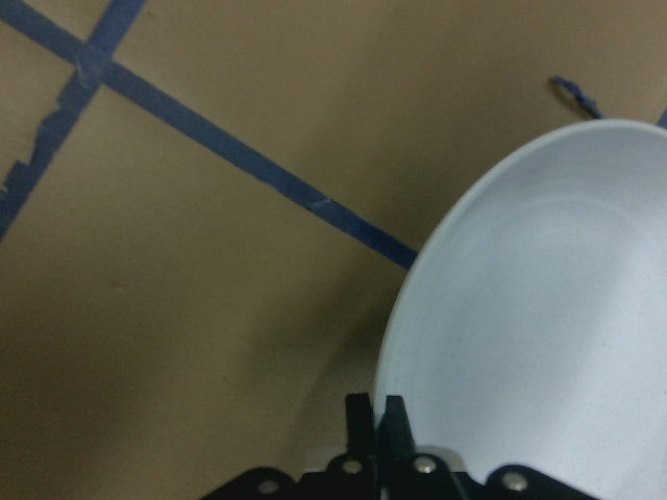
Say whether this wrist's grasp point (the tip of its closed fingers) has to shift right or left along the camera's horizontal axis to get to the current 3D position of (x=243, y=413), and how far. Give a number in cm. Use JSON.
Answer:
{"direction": "left", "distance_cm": 5.5}

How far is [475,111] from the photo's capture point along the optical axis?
0.23 meters

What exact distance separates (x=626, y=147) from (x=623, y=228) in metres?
0.04

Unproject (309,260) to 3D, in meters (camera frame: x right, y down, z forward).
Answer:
(-0.012, 0.004, 0.217)

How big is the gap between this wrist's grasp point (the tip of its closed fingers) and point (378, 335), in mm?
76

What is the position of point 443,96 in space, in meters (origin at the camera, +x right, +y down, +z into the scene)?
(0.049, -0.071, 0.219)

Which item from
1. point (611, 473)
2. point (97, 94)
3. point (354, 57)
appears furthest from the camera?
point (611, 473)

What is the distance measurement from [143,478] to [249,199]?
0.13 meters

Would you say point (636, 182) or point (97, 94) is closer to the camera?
point (97, 94)

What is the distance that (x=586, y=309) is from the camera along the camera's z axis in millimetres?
227

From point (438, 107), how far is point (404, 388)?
0.12 metres

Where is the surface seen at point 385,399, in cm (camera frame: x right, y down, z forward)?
(1.5, 4.7, 15.3)

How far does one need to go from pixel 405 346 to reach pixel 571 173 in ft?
0.33

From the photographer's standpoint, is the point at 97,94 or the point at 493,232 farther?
the point at 493,232

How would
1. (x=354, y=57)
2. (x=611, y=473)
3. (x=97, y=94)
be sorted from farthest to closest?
(x=611, y=473) > (x=354, y=57) > (x=97, y=94)

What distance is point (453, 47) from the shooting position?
0.22 meters

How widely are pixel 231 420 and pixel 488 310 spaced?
126mm

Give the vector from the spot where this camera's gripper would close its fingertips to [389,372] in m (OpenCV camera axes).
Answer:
(0.009, -0.010, 0.032)

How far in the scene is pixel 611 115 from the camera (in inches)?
9.69

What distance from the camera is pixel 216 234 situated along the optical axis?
0.668 ft

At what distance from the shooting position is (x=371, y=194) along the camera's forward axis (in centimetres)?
21.9

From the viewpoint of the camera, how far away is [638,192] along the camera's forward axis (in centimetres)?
21.2

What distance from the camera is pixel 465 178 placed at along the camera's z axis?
0.23m

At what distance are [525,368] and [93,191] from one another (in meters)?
0.20

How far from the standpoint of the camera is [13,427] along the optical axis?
19.6 centimetres

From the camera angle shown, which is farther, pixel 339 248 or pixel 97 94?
pixel 339 248

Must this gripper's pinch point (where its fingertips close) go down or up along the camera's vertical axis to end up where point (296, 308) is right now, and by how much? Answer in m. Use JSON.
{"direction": "up", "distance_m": 0.032}
